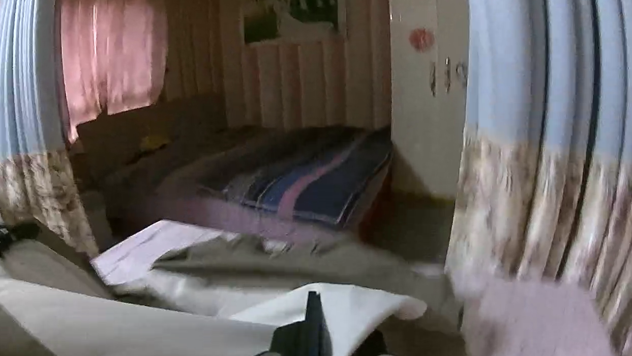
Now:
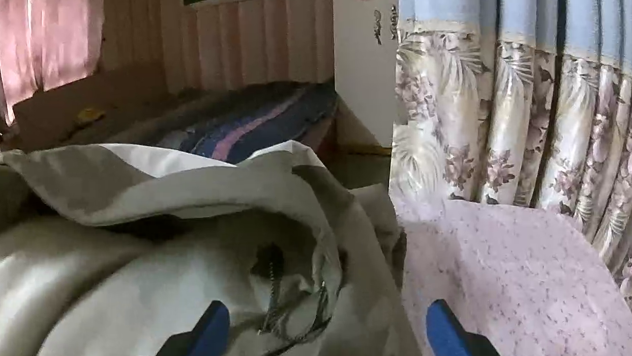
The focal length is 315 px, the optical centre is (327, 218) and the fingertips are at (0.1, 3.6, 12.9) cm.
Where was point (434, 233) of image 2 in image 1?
[479, 302]
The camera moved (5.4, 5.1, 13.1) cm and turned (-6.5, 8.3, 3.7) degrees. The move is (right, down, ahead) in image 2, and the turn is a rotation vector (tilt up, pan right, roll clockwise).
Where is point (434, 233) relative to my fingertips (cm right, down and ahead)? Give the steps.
Match in image 1: (479, 302)
Lens distortion: too large to triangulate
Depth by eye ~ 33.8 cm
Right of the camera ~ 11.9 cm
Down from the camera ~ 1.7 cm
From the fingertips = (right, down, depth) - fingertips = (11.9, 1.7, 33.8) - (0.1, 3.6, 12.9) = (11.8, -1.9, 20.9) cm
Between the fingers? no
